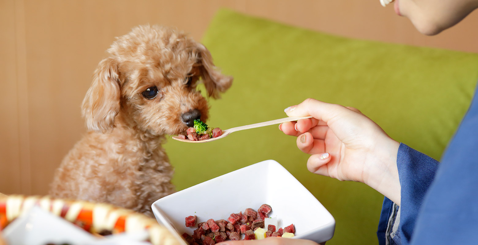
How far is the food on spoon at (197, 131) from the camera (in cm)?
99.7
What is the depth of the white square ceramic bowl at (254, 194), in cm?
96.9
